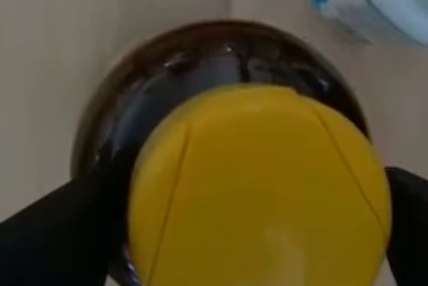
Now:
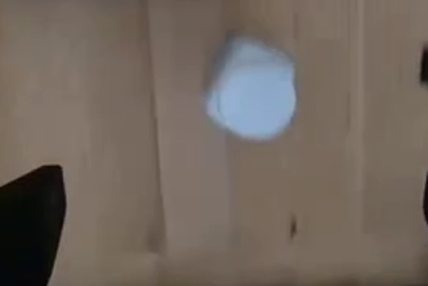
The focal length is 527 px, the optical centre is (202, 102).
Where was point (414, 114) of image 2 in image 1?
out of view
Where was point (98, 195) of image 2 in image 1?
hidden
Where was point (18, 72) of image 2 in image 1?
out of view
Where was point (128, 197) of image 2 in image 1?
hidden
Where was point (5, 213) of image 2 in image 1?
on the gripper
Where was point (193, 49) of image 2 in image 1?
out of view
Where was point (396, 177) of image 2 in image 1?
out of view
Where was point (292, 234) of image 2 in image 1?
hidden
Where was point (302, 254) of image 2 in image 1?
hidden
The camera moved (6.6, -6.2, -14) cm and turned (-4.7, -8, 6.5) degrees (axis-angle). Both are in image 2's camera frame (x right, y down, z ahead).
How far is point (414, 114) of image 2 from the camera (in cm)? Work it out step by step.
Match in image 1: out of view, so can't triangulate
Estimated depth ≈ 36.1 cm
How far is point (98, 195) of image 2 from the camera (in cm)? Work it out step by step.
Match in image 1: hidden, so can't triangulate
Estimated depth ≈ 36.4 cm
